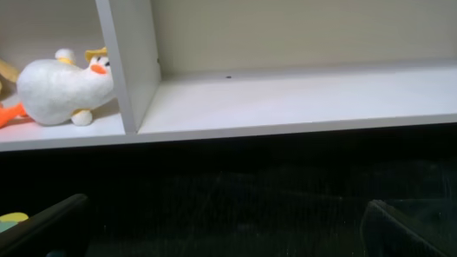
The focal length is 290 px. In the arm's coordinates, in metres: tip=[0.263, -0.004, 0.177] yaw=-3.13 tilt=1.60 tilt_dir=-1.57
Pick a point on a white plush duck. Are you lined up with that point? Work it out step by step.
White plush duck: at (61, 90)
Where the gripper would land, going straight down: below the image
Error right in the image: about -0.192 m
Error up in the image: about 0.216 m
Image right, in the arm's axes = (cos(yaw), sin(yaw)) = (cos(-3.13), sin(-3.13)) = (-1.000, -0.012)
Image up, in the arm's axes = (-sin(yaw), cos(yaw)) = (0.012, -1.000)
Move = error right * image right + error up * image up = -0.192 * (-1.000, -0.012) + 0.216 * (0.012, -1.000) = (0.195, -0.214) m
Goal = tip + move = (0.263, -0.004) + (0.195, -0.214) = (0.458, -0.218) m
Length of the move = sqrt(0.195^2 + (-0.214)^2) = 0.290 m
Lined up (within 0.02 m)? 0.290 >= 0.02, so no
